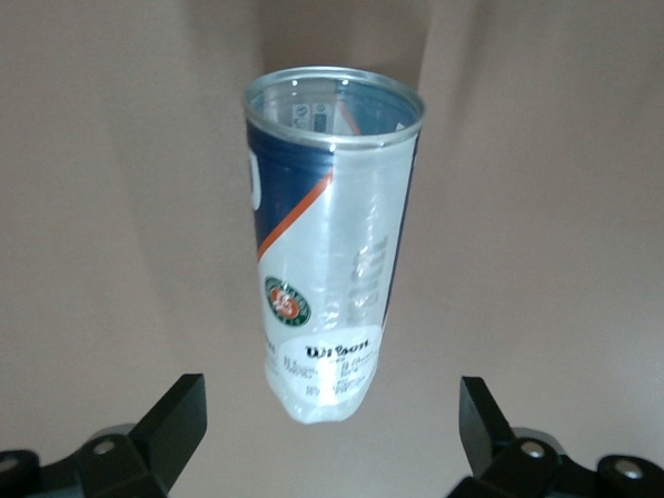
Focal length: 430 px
Q: how much distance between gripper fingers and the can
Report lengths in millimeters.
A: 53 millimetres
